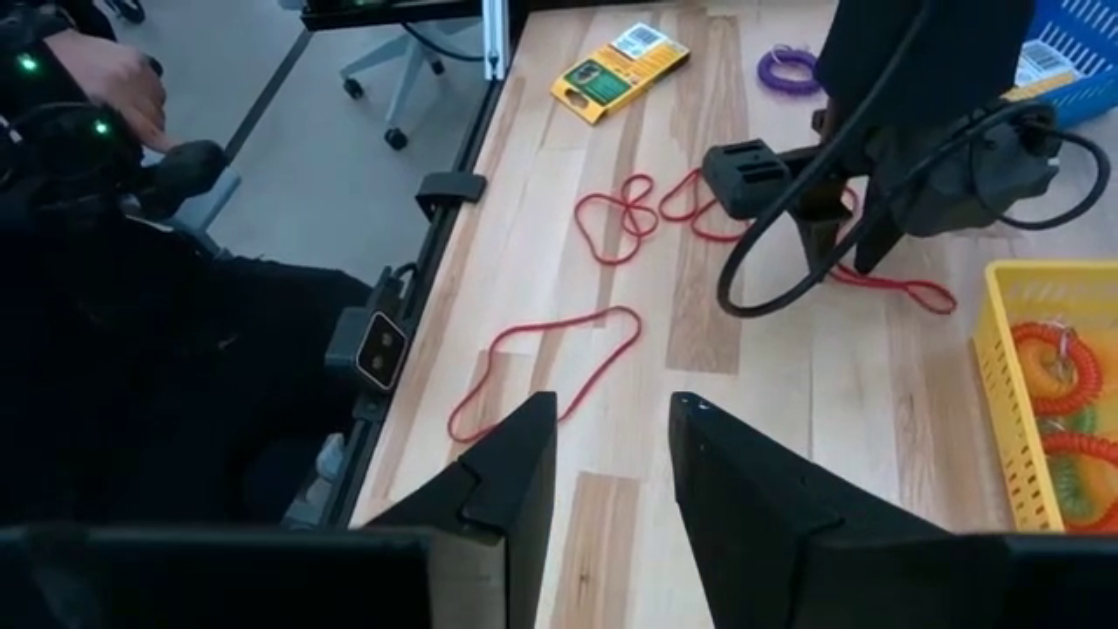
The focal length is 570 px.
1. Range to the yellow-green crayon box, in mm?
roughly 513 millimetres
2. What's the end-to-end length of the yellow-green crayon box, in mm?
roughly 117 millimetres
